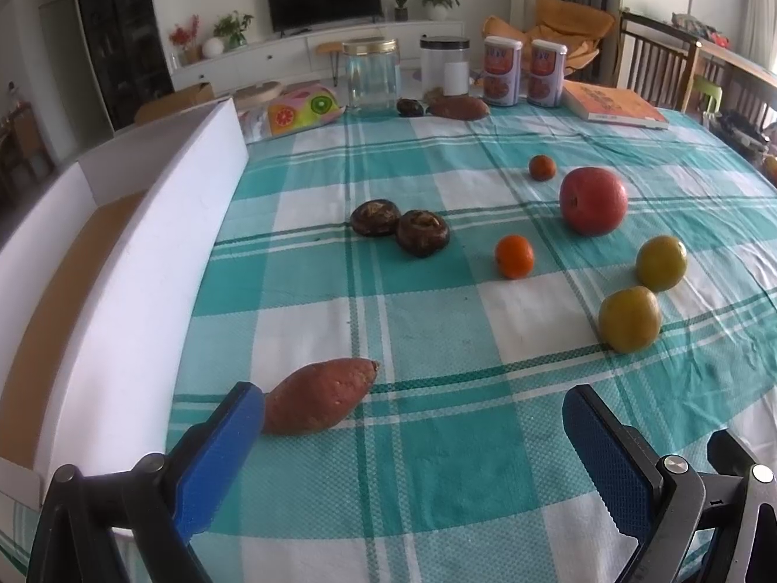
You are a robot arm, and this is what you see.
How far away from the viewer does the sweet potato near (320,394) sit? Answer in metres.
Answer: It's roughly 0.191 m from the lens.
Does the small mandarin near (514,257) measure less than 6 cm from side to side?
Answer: yes
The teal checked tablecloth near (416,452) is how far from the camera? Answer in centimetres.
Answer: It's roughly 19.9 cm from the lens.
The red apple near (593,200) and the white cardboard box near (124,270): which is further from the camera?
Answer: The red apple is more distant.
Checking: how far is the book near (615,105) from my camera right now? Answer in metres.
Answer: Maybe 0.540 m.
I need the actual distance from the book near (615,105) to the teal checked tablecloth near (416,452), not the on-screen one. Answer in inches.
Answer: roughly 26.4 in
